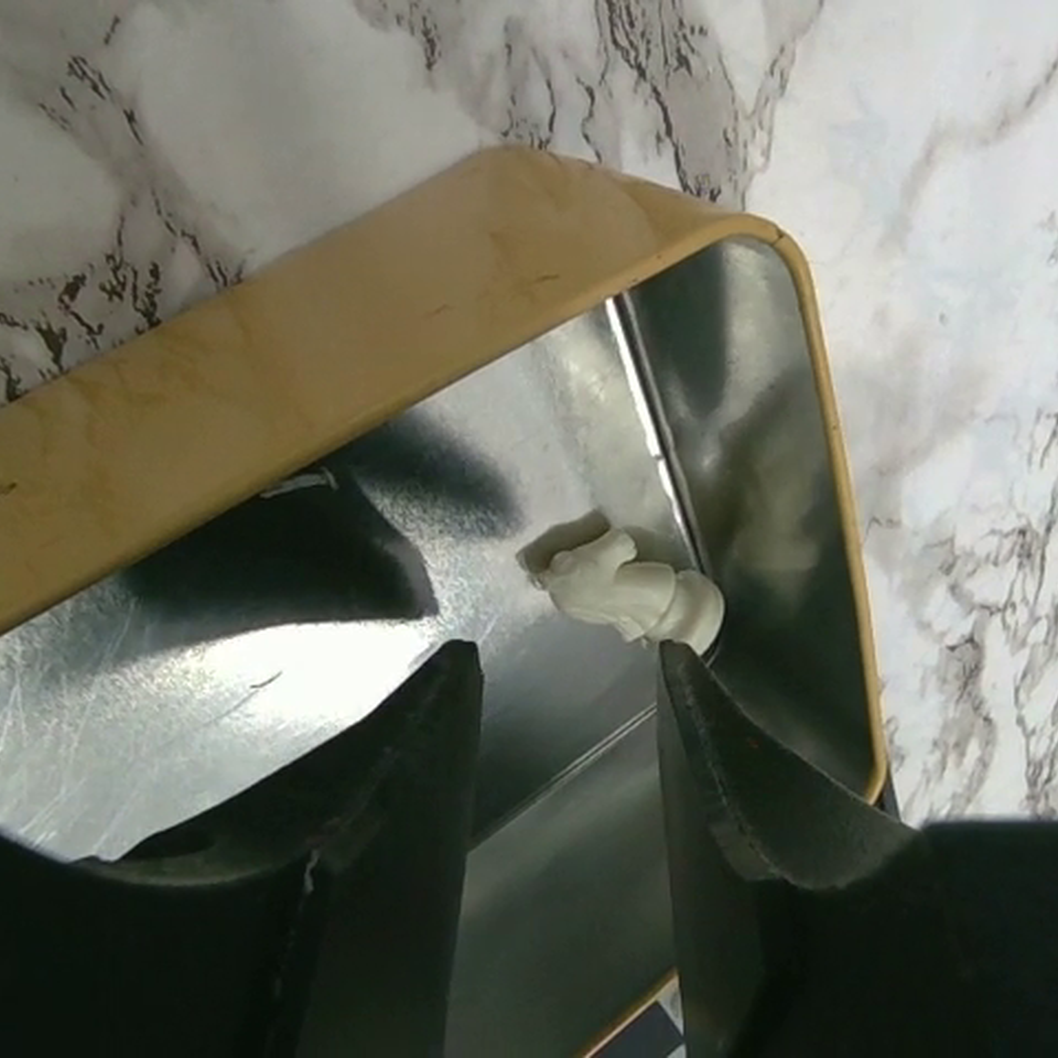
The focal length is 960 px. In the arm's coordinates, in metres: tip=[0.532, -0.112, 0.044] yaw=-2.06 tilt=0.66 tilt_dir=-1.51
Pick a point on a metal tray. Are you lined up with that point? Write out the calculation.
Metal tray: pixel (646, 424)
Where the gripper would land, going straight down: (503, 597)
Gap right in the image ~ 0.028 m
Gap up in the image ~ 0.026 m
Image right, in the arm's axes = (cos(yaw), sin(yaw)) = (cos(-2.06), sin(-2.06)) = (-0.470, -0.883)
Image up, in the arm's axes = (-sin(yaw), cos(yaw)) = (0.883, -0.470)
Move = gap right * image right + gap up * image up = 0.028 * (-0.470, -0.883) + 0.026 * (0.883, -0.470) = (0.010, -0.037) m
Target = tip + move = (0.532, -0.112) + (0.010, -0.037) = (0.542, -0.149) m
Length of the move = sqrt(0.010**2 + (-0.037)**2) = 0.038 m
Lined up (within 0.02 m)? 0.038 >= 0.02, so no
